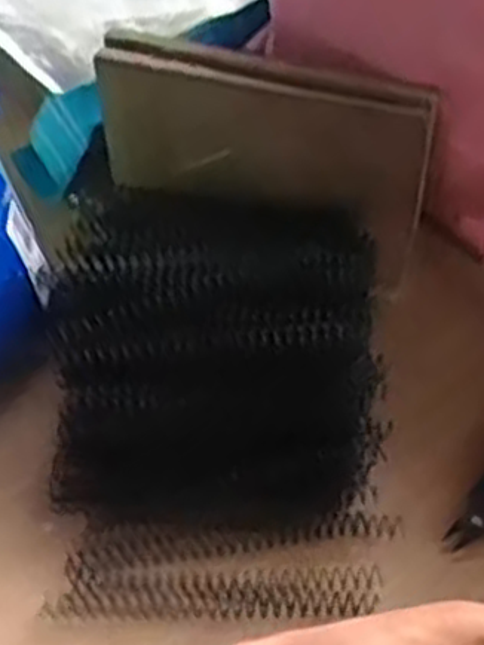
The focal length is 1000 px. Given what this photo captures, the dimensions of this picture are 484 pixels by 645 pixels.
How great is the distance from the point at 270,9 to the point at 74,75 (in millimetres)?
132

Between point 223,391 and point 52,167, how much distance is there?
0.23m

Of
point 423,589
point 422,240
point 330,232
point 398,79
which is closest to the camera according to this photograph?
point 423,589

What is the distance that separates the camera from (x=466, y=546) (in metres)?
0.51

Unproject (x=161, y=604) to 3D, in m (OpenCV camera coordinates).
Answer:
(-0.040, 0.138, 0.483)

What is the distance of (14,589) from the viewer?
1.635ft

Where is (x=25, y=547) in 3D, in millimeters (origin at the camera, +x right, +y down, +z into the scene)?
(-110, 115, 514)

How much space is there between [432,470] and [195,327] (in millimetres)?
147

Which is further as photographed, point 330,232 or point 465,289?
point 465,289

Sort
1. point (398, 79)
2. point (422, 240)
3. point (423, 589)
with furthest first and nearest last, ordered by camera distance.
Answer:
point (422, 240) > point (398, 79) > point (423, 589)

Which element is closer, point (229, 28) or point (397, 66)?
point (397, 66)

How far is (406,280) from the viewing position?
0.65m

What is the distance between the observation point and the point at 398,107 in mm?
591

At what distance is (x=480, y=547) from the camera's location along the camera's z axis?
505 mm

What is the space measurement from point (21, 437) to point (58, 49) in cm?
28.1

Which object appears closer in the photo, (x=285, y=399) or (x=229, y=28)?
(x=285, y=399)

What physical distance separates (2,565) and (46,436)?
0.08 m

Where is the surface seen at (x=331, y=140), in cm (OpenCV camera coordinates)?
(5.5, -10.8, 62.0)

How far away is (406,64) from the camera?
609 mm

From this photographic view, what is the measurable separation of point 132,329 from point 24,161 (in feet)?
0.70

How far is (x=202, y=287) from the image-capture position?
0.53 metres

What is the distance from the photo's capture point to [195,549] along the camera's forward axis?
504 mm

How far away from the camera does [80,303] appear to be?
20.61 inches
